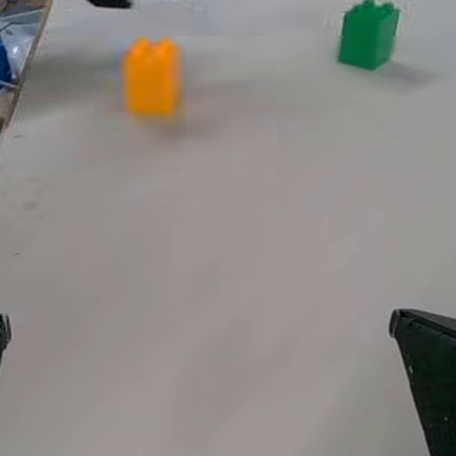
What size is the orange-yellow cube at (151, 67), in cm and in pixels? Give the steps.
True size ≈ 4.3 cm
Edges: (151, 43), (151, 113)
Size in the image = 113 - 43 = 70 px
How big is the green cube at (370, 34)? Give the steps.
True size ≈ 4.0 cm
Edges: (342, 29), (394, 39)
Size in the image = sqrt((394 - 342)^2 + (39 - 29)^2) = 53 px
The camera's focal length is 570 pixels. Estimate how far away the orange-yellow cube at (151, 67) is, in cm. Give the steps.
Depth = focal length * true size / size in the image = 570 * 4.3 / 70 = 35.0 cm
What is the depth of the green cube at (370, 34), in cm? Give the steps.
Depth = focal length * true size / size in the image = 570 * 4.0 / 53 = 43.0 cm
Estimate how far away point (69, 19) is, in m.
0.54
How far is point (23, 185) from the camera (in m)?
0.32
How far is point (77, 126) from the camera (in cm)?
37.1
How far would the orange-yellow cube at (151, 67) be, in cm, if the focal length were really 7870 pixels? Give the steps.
Depth = focal length * true size / size in the image = 7870 * 4.3 / 70 = 483.4 cm
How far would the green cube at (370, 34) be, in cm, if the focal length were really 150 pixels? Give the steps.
Depth = focal length * true size / size in the image = 150 * 4.0 / 53 = 11.3 cm
